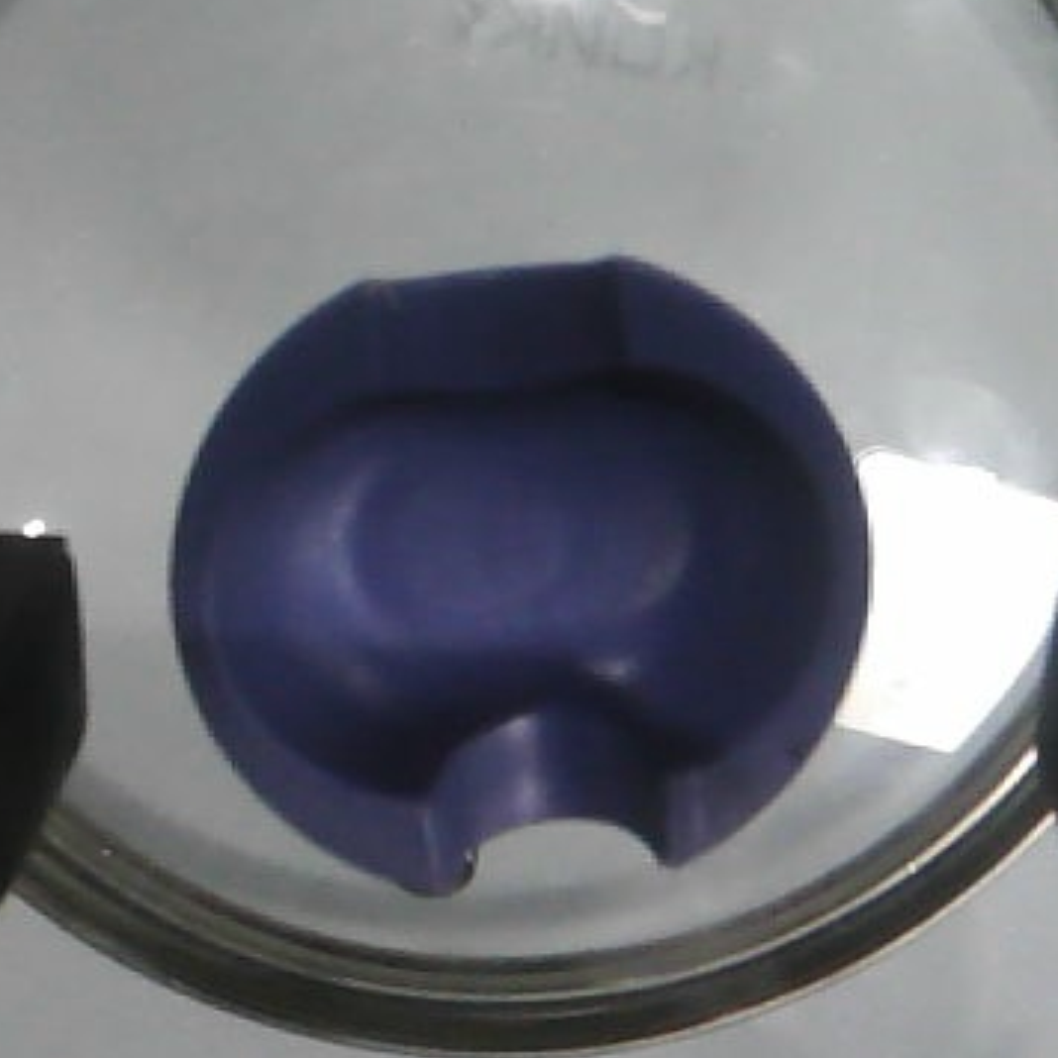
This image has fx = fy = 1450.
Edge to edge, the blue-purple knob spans 6.0 centimetres.
